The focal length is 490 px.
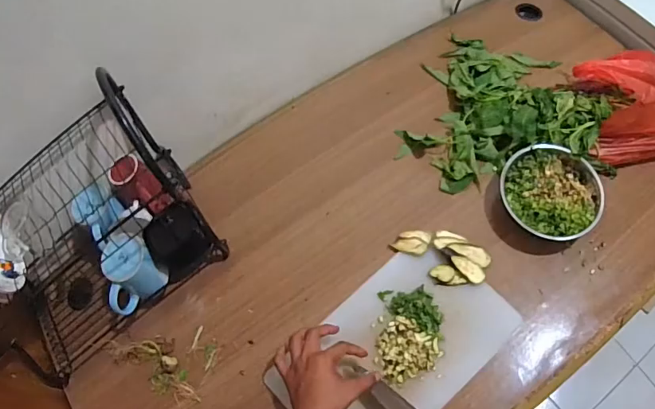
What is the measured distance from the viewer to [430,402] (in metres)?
0.676

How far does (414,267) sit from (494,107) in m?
0.329

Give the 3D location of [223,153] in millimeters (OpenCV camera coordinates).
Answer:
(-210, -103, 964)

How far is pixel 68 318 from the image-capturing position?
2.730 ft

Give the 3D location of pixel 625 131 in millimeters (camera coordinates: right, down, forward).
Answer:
(522, -145, 750)

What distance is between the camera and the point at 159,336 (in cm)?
79.3

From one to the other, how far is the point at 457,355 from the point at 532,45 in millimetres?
702

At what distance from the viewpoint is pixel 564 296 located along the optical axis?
72.1 centimetres

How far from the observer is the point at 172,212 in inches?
29.74

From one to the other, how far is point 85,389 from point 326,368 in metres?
0.487

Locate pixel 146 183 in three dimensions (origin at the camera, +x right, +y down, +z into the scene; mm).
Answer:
(-311, -41, 799)

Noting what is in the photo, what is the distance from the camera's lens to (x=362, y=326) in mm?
754

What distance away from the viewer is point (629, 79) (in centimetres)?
73.2

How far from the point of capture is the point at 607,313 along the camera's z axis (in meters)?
0.692

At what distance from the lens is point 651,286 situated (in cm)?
70.0
